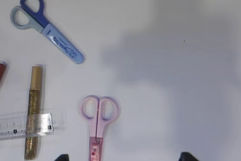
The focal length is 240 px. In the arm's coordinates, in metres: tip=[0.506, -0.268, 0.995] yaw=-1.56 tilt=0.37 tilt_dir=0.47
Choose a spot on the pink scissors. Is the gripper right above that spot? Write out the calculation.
Pink scissors: at (95, 142)
Where the gripper would land: (145, 114)
Gap right in the image ≈ -0.066 m
Gap up in the image ≈ -0.039 m
Image right, in the arm's axes = (cos(yaw), sin(yaw)) = (cos(-1.56), sin(-1.56)) = (0.011, -1.000)
Image up, in the arm's axes = (-sin(yaw), cos(yaw)) = (1.000, 0.011)
Move = gap right * image right + gap up * image up = -0.066 * (0.011, -1.000) + (-0.039) * (1.000, 0.011) = (-0.040, 0.066) m
New position = tip + move = (0.506, -0.268) + (-0.040, 0.066) = (0.466, -0.202) m
Distance to move = sqrt((-0.040)^2 + 0.066^2) = 0.077 m
Lined up (within 0.02 m)? 0.077 >= 0.02, so no
